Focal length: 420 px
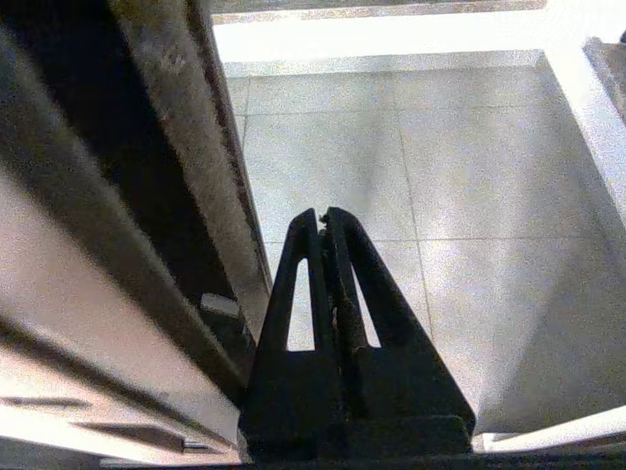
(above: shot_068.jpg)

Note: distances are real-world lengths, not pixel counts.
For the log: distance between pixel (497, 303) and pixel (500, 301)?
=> 1.2 centimeters
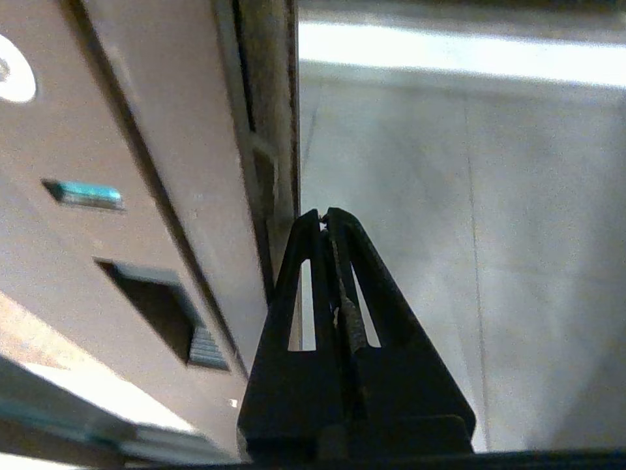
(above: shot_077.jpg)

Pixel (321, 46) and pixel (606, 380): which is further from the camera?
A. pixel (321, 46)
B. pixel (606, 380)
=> A
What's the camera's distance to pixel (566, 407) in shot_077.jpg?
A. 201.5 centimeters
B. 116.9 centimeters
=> B
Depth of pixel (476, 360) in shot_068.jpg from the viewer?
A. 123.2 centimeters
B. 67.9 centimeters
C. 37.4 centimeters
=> A
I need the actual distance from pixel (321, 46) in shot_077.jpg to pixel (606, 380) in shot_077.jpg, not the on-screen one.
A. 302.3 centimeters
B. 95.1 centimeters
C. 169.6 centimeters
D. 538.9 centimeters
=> C
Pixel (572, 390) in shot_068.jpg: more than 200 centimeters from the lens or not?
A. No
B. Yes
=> A
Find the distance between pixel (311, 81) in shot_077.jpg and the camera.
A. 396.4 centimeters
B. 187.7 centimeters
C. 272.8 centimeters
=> B
